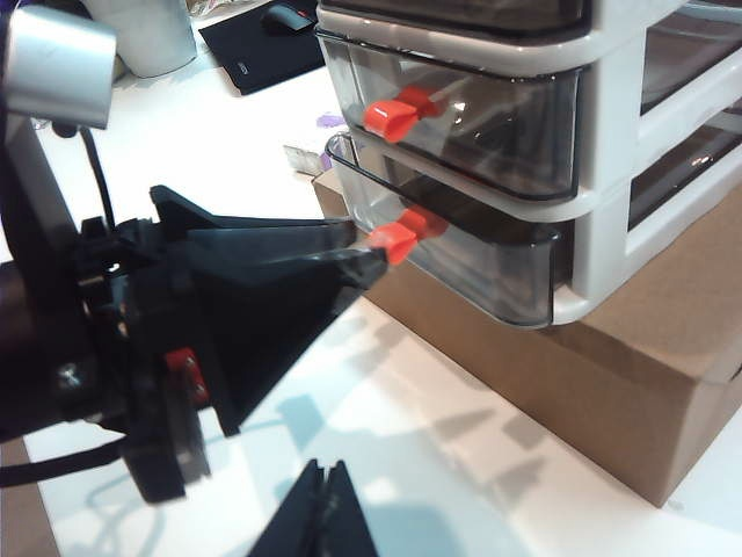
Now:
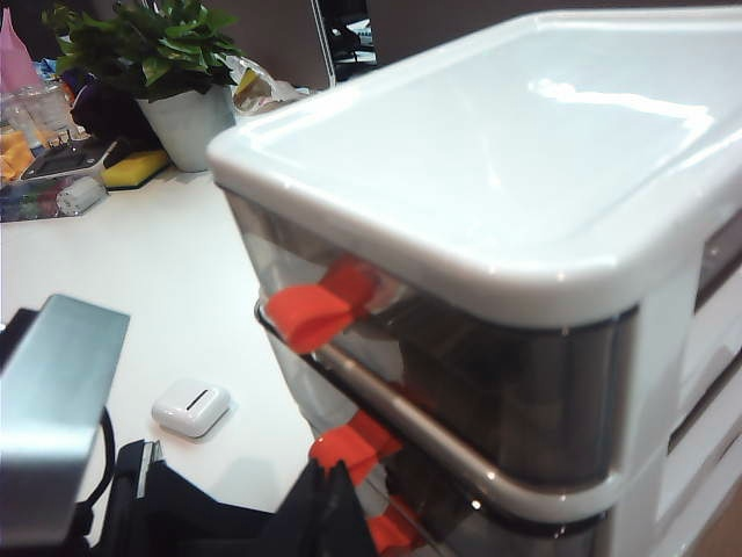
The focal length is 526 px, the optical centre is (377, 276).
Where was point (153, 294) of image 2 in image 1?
[136, 184]
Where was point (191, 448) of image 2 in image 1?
hidden
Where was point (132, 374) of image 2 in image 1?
hidden
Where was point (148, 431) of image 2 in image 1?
hidden
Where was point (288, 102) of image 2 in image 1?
[238, 4]
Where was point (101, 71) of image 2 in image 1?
out of view
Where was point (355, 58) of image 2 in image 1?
out of view
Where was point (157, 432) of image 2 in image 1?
hidden
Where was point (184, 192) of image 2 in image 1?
[147, 94]
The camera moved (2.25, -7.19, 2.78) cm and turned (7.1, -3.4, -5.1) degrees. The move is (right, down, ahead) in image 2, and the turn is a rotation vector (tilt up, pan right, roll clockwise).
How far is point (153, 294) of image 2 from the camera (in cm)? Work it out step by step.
Same point in image 1: (136, 184)
Lens distortion: small
Corrected for the turn = (136, 184) rotated by (-7.1, 3.4, 5.1) degrees = (182, 233)
Disparity in y = 233 − 294 = -61 px
Pixels from centre = 233 − 276 = -43 px
Depth = (focal length × move down − pixels from centre × move ahead) ÷ disparity = (526 × (-7.19) − (-43) × 2.78) ÷ (-61) = (-3781.94 − (-119.54)) ÷ (-61) = -3662.4 ÷ (-61) = 60.0 cm
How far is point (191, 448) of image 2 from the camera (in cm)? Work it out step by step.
Same point in image 1: hidden, so can't triangulate
Depth by eye ≈ 39.5 cm
